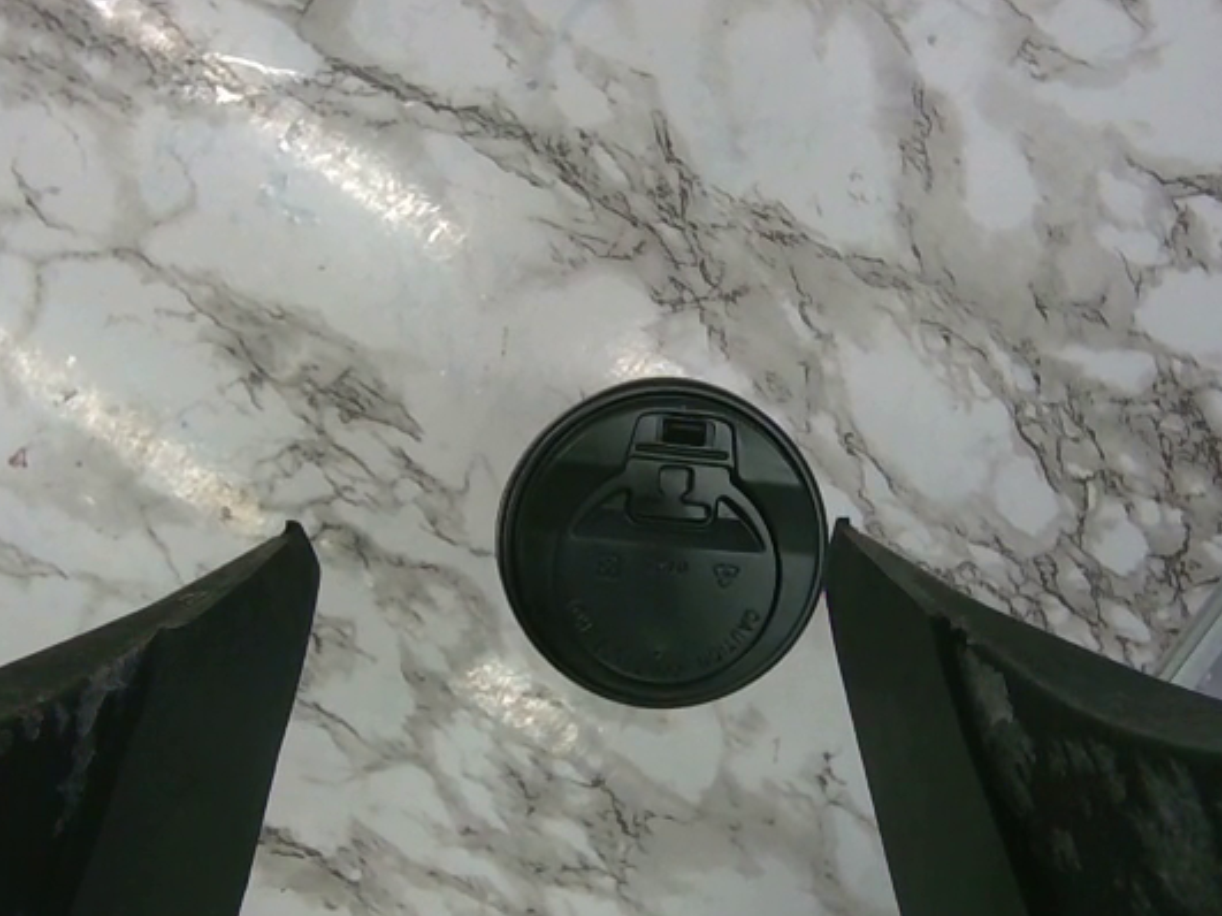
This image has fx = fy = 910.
- Could you tell me the width of the takeout coffee?
1. 8.9 cm
2. 15.0 cm
3. 25.3 cm
4. 5.3 cm
- 1
- Say which is more distant from the camera: the marble table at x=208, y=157 or the takeout coffee.
1. the takeout coffee
2. the marble table
- 2
